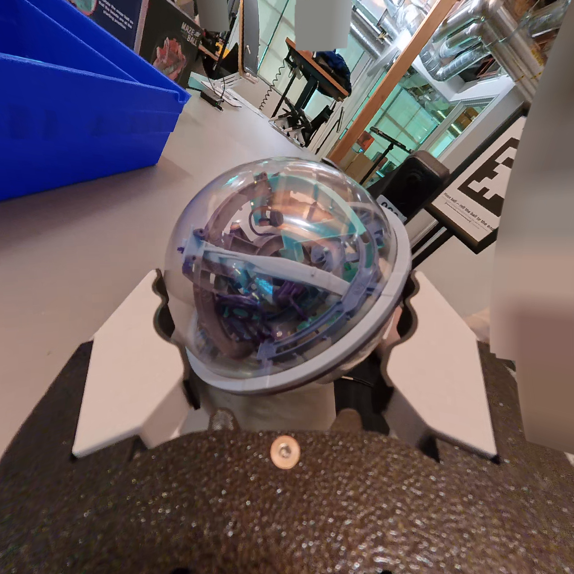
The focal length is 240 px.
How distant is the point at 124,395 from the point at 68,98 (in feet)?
0.735

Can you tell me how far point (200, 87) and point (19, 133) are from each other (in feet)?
3.544

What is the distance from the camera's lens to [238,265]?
0.393 feet

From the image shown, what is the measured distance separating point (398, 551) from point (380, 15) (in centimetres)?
713.4

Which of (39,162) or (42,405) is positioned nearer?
(42,405)

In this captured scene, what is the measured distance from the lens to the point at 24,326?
13.9cm

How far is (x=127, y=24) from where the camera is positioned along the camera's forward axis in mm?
355

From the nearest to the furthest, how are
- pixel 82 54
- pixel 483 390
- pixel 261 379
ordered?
pixel 483 390 → pixel 261 379 → pixel 82 54

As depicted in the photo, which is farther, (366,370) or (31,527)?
(366,370)

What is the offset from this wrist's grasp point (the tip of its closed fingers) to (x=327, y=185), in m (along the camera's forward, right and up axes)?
(-0.015, 0.023, 0.044)

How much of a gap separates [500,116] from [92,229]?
4704 millimetres

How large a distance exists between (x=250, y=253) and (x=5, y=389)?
13.8cm

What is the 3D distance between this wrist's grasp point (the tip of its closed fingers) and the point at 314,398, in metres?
0.138

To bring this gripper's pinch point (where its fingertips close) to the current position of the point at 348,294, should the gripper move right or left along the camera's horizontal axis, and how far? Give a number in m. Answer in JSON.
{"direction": "right", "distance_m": 0.029}

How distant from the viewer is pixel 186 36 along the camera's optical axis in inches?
17.40

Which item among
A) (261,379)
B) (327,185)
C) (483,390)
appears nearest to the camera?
(483,390)

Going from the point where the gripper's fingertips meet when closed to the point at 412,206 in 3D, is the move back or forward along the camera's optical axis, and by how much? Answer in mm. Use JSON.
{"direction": "forward", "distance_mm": 97}

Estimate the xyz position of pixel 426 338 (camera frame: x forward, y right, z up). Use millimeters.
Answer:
(83, 48, -18)

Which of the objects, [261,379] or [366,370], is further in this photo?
[366,370]

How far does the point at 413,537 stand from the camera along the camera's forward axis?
0.040 meters

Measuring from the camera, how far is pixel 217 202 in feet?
0.443

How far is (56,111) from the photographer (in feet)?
0.558

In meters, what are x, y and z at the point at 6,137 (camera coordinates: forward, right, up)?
(0.153, -0.179, 0.095)

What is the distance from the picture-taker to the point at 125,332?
8.4 centimetres

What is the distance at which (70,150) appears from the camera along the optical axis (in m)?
0.203

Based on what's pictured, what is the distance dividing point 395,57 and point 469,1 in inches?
97.39

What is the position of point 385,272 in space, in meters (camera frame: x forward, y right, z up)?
(0.120, 0.049, 0.007)
